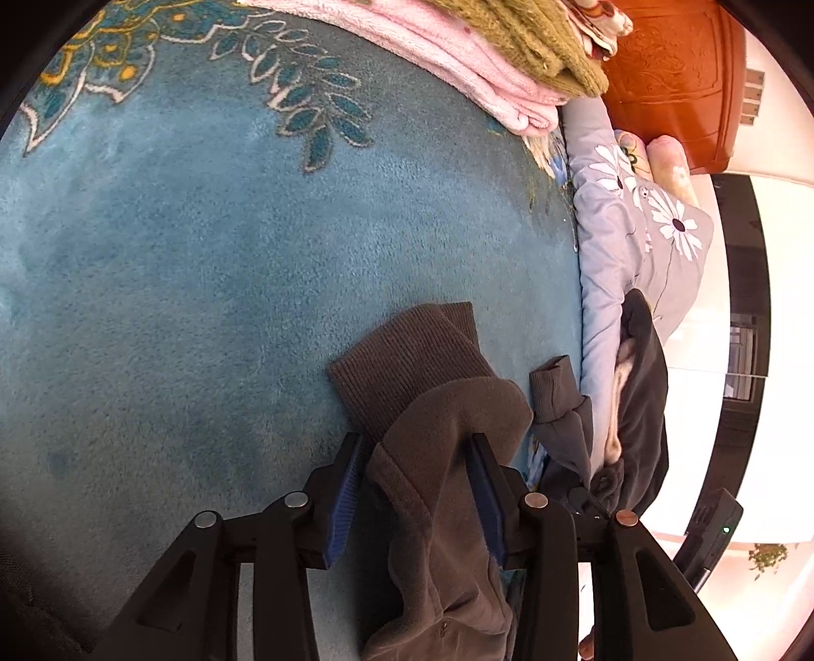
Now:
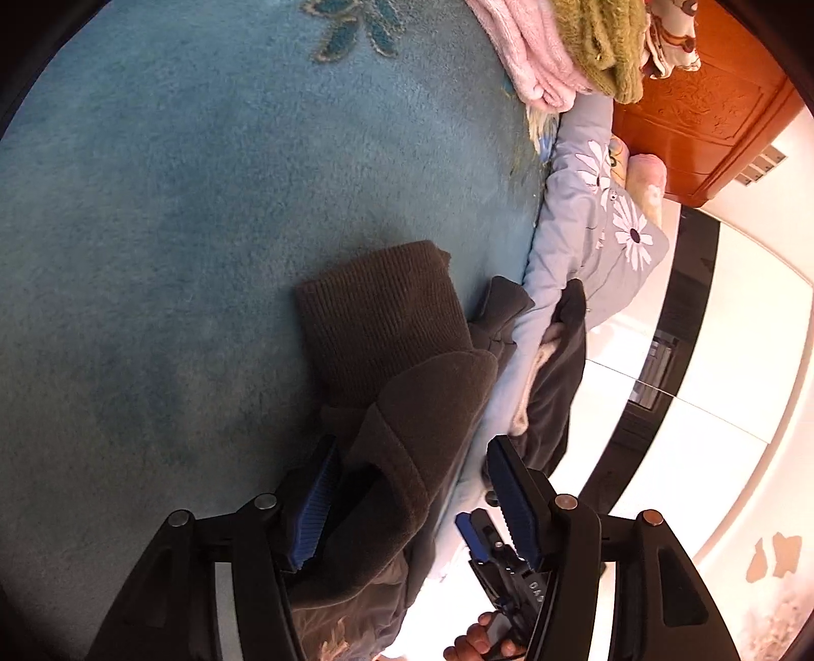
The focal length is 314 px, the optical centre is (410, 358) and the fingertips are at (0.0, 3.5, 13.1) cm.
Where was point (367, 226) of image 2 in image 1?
[395, 293]
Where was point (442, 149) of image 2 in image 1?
[448, 207]
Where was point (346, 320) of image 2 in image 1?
[371, 378]
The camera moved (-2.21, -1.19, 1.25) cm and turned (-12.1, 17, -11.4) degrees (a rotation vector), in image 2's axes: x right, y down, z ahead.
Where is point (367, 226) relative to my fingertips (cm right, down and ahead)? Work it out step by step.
Same point in image 1: (395, 293)
Lens distortion: small
With the camera's turn undone = (395, 293) rotated by (12.1, -17, 11.4) degrees = (315, 201)
Shift in x = 315 − 367 = -52 px
Pixels from centre = 315 − 410 = -95 px
Depth = (focal length × move right − pixels from centre × move ahead) ÷ shift = (314 × (-2.21) − (-95) × 1.25) ÷ (-52) = (-693.94 − (-118.75)) ÷ (-52) = -575.19 ÷ (-52) = 11.1 cm
Right of the camera ≈ -1.7 cm
Down from the camera ≈ -5.0 cm
From the fingertips = (right, down, depth) − fingertips = (-1.7, -5.0, 11.1) − (0.0, 3.5, 13.1) = (-1.7, -8.5, -2.0) cm
If I closed now, would that point be between the fingertips? no
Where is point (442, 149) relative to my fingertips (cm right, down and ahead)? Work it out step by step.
Same point in image 1: (448, 207)
Lens distortion: significant, but it mostly cancels in the depth
With the camera's turn undone = (448, 207) rotated by (12.1, -17, 11.4) degrees = (394, 119)
Shift in x = 394 − 442 = -48 px
Pixels from centre = 394 − 410 = -16 px
Depth = (focal length × move right − pixels from centre × move ahead) ÷ shift = (314 × (-2.21) − (-16) × 1.25) ÷ (-48) = (-693.94 − (-20)) ÷ (-48) = -673.94 ÷ (-48) = 14.0 cm
Right of the camera ≈ 1.7 cm
Down from the camera ≈ -11.2 cm
From the fingertips = (right, down, depth) − fingertips = (1.7, -11.2, 14.0) − (0.0, 3.5, 13.1) = (1.7, -14.7, 0.9) cm
If I closed now, would that point be between the fingertips? no
